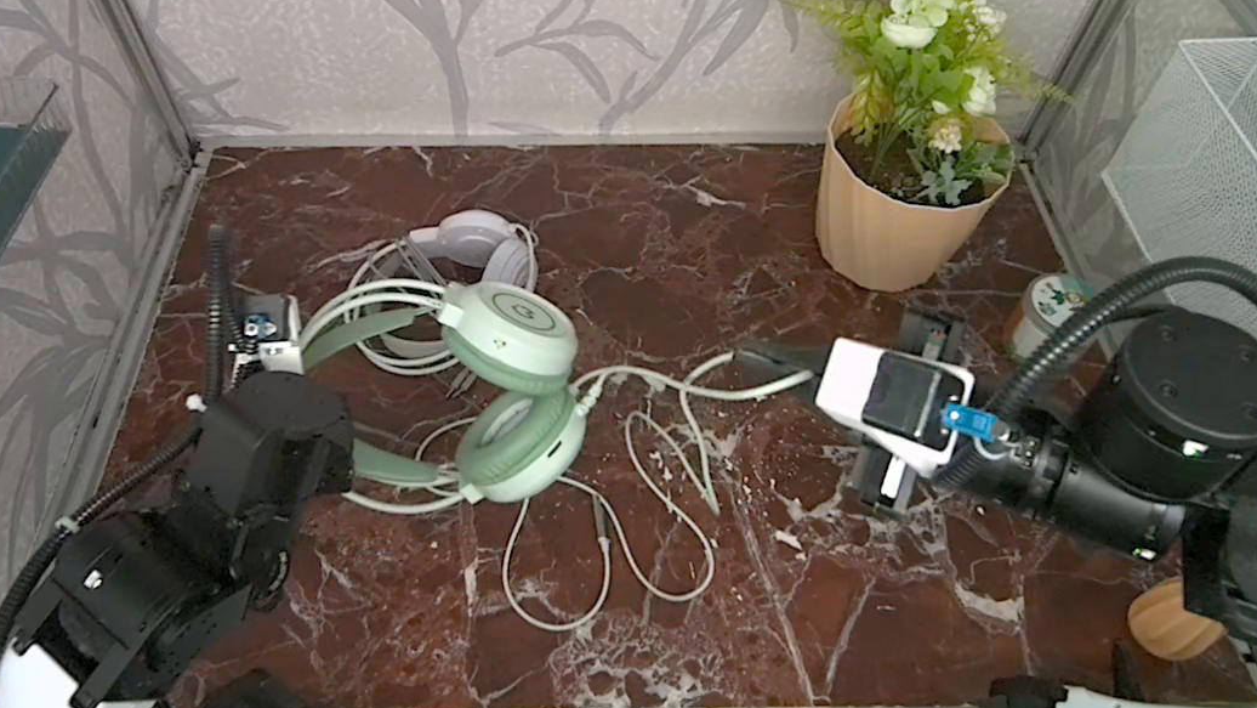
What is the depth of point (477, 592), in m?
0.859
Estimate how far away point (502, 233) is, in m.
1.030
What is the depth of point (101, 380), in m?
1.060
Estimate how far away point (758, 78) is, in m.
1.208
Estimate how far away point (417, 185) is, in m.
1.197
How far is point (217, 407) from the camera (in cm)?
47.7
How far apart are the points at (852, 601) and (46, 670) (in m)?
0.685
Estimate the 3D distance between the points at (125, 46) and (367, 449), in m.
0.681
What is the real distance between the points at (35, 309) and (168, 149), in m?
0.344
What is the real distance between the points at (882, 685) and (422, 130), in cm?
87.1
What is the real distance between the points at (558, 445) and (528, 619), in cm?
28.4
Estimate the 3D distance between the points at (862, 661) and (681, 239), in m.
0.509
